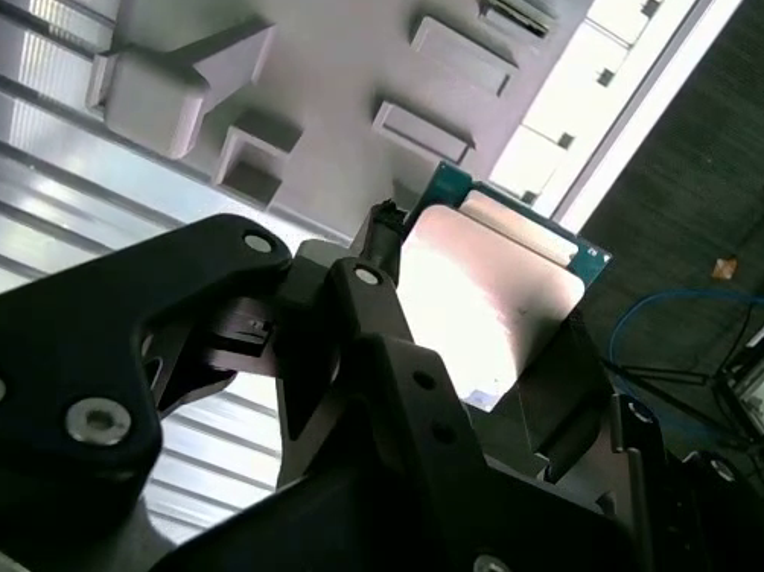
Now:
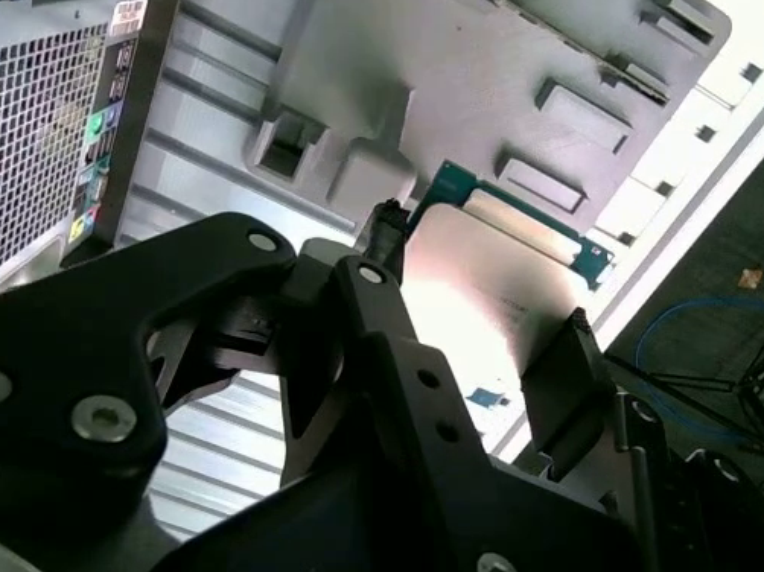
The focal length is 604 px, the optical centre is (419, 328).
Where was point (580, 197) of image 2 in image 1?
[468, 148]
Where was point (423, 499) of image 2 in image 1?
on the gripper
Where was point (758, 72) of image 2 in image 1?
[656, 6]
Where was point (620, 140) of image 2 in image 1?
[503, 81]
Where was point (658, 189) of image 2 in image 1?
[559, 142]
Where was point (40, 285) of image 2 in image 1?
on the gripper
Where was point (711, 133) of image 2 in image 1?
[610, 76]
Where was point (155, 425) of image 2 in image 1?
on the gripper
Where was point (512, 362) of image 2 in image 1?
moved
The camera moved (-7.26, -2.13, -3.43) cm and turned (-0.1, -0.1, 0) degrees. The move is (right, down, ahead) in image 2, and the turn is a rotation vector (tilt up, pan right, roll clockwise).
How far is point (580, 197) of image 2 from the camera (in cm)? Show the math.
In image 1: (468, 148)
Lens distortion: small
Without the rotation = (468, 148) rotated by (0.1, 0.1, 0) degrees = (469, 147)
Disparity in x = 469 − 580 = -111 px
Pixels from centre = 469 − 419 = 50 px
Depth = (focal length × move right − pixels from centre × move ahead) / disparity = (604 × (-7.26) − 50 × (-3.43)) / (-111) = (-4385.04 − (-171.5)) / (-111) = -4213.54 / (-111) = 38.0 cm
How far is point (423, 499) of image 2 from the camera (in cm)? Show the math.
In image 1: it moves with the camera, so can't triangulate
Depth ≈ 6.9 cm
